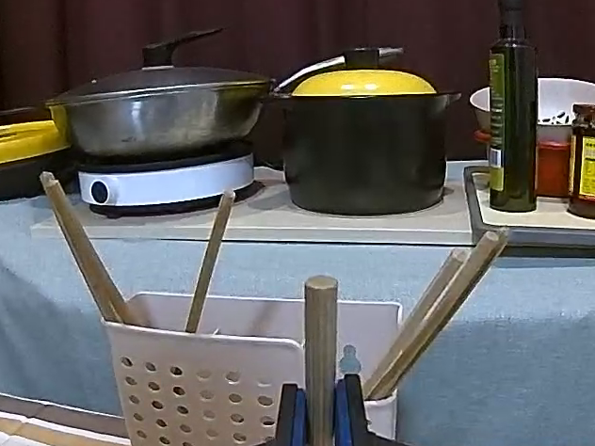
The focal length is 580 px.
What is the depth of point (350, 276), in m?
0.602
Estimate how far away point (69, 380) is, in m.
0.656
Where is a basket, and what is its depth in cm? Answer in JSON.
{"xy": [199, 394], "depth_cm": 34.7}
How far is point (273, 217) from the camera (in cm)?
72.2
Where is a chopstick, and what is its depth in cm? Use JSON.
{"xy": [491, 246], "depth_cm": 24.8}
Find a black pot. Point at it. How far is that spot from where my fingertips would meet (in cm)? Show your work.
Where the fingertips would meet: at (324, 417), depth ≈ 12.9 cm
Black pot: at (356, 151), depth ≈ 68.5 cm
Ahead = object depth − fingertip depth = 68.5 − 12.9 = 55.6 cm
Right of the fingertips ≈ 4.3 cm
Down from the fingertips ≈ -16.5 cm
Total distance = √(ahead² + right² + down²) = √(55.6² + 4.3² + (-16.5)²) = 58.2 cm
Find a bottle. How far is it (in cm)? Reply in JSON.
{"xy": [512, 58], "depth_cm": 60.8}
